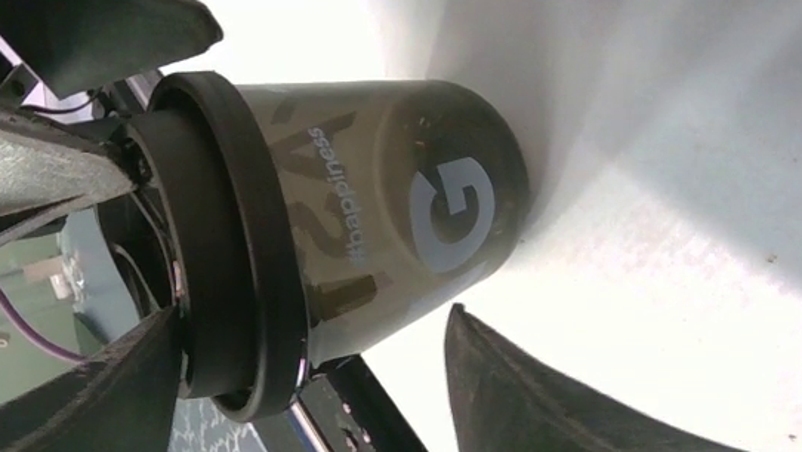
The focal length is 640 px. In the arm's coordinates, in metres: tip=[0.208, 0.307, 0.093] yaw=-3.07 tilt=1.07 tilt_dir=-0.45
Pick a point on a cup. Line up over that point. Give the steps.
Cup: pixel (383, 223)
Going straight down, the gripper lands at: (313, 323)
Gap right in the image ~ 0.003 m
Gap up in the image ~ 0.022 m
Image right, in the arm's axes = (cos(yaw), sin(yaw)) = (cos(-3.07), sin(-3.07)) = (-0.997, -0.072)
Image up, in the arm's axes = (-sin(yaw), cos(yaw)) = (0.072, -0.997)
Move = gap right * image right + gap up * image up = 0.003 * (-0.997, -0.072) + 0.022 * (0.072, -0.997) = (-0.001, -0.022) m
Target = tip + move = (0.208, 0.307) + (-0.001, -0.022) = (0.207, 0.285) m
Length of the move = sqrt((-0.001)**2 + (-0.022)**2) = 0.022 m
Lined up to begin with (within 0.02 m)? 0.022 >= 0.02, so no
